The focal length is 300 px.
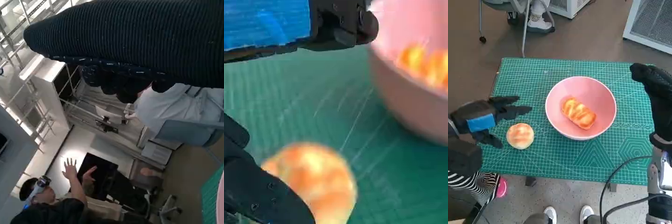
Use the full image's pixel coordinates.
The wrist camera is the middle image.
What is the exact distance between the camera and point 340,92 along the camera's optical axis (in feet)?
1.13

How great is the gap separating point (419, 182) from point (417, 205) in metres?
0.02

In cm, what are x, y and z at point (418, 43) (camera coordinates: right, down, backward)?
(9.5, -8.0, -35.1)

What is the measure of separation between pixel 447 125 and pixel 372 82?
5.20 inches

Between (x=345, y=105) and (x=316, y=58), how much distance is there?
9.0 centimetres

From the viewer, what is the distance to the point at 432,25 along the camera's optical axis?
350 millimetres

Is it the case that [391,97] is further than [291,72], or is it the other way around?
[291,72]

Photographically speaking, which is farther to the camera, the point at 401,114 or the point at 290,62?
the point at 290,62

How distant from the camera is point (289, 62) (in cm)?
37.8

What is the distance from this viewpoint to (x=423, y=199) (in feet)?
0.85

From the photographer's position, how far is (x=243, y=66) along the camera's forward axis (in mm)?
365

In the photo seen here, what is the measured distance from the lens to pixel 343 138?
29.8 centimetres

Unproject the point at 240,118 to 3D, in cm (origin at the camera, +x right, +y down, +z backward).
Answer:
(-9.9, 0.7, -30.5)

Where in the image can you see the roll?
(317, 195)

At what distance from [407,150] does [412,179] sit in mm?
31

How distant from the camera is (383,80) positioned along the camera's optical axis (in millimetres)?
261

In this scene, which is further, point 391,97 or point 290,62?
point 290,62

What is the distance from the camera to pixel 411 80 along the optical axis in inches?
8.97
